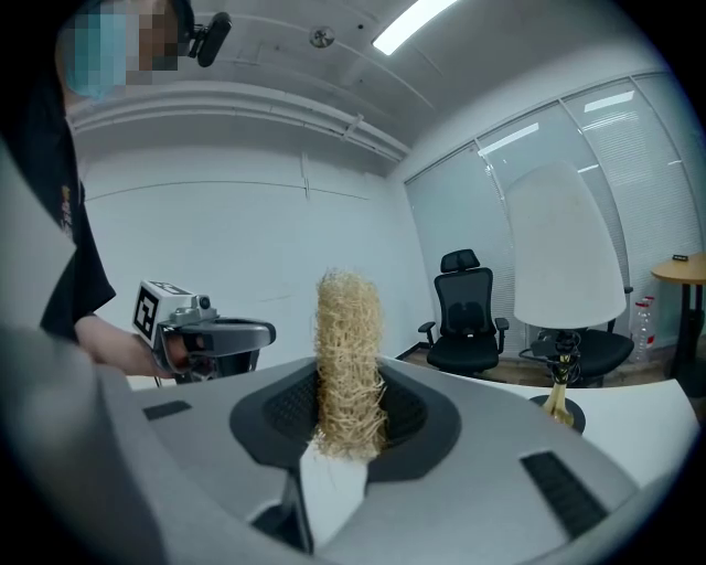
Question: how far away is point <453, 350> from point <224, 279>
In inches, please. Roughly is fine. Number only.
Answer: 74

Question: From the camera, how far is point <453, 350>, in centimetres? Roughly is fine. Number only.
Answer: 111

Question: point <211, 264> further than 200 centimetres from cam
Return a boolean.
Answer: false

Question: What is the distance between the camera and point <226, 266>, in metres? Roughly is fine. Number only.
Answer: 1.16

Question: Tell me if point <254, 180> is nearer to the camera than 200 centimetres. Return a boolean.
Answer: true

